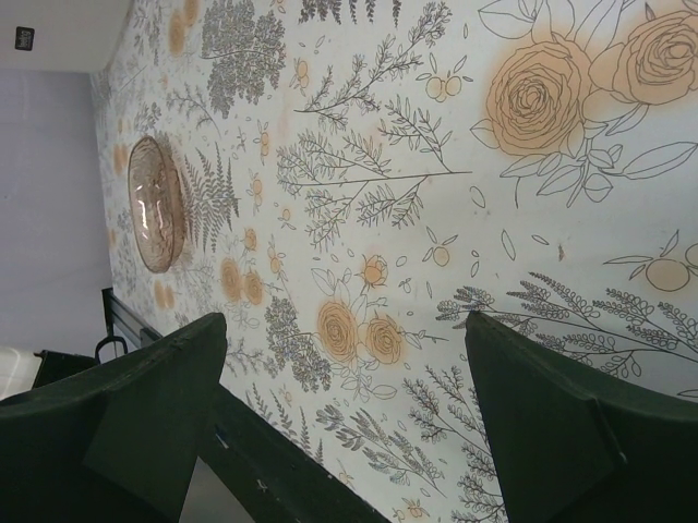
> What's nearer the camera in this picture, the spot at pixel x=589, y=476 or the spot at pixel x=428, y=359?
The spot at pixel x=589, y=476.
> how far is it the spot at pixel x=120, y=180 to the spot at pixel x=589, y=476
Use m. No need to be exact.
Around 0.67m.
> which one closer to camera, the spot at pixel x=237, y=150 or the spot at pixel x=135, y=92?
The spot at pixel x=237, y=150.
> What is the distance between the camera and the spot at pixel x=279, y=355? Use m. No need to be exact.
Around 0.33m.
> Measure how far the spot at pixel x=279, y=355 and the spot at pixel x=237, y=150 are from each other. Use m. No need to be exact.
Around 0.17m.
> How far into the scene is the spot at pixel x=120, y=180, counting from the camera? Use m. No need to be exact.
Around 0.61m.
